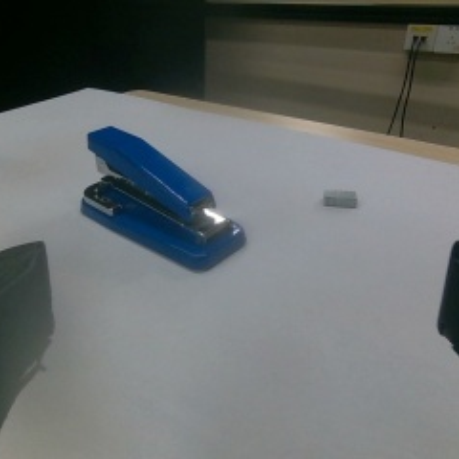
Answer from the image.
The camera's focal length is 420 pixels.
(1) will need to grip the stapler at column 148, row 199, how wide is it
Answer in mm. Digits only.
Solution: 55
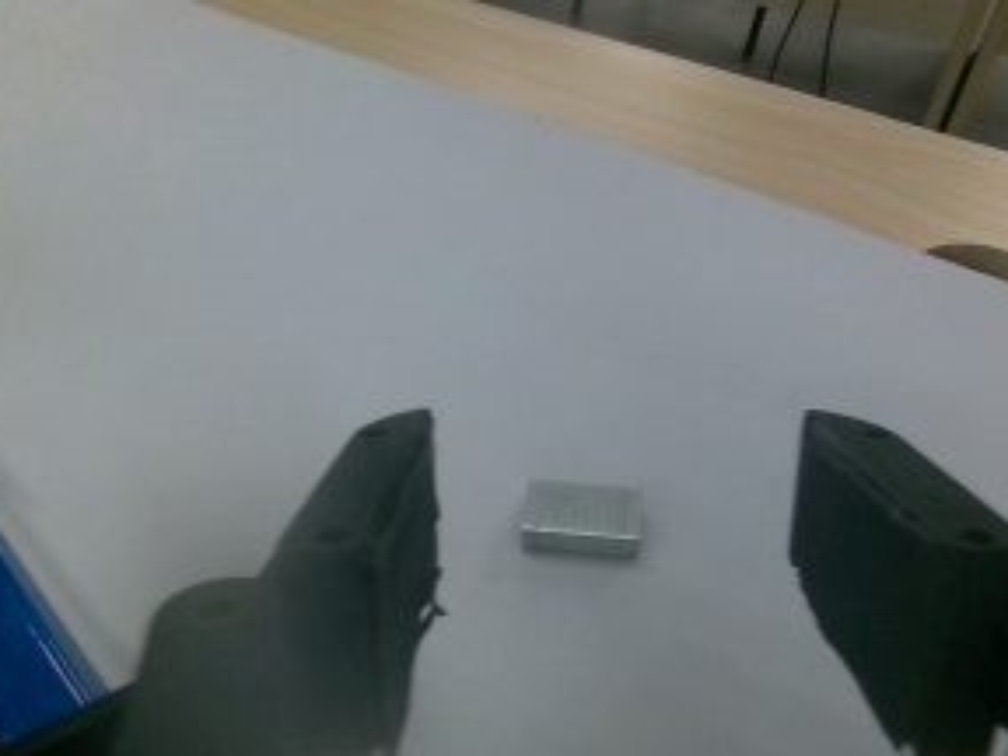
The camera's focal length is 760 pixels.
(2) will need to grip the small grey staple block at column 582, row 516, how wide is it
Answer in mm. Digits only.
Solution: 14
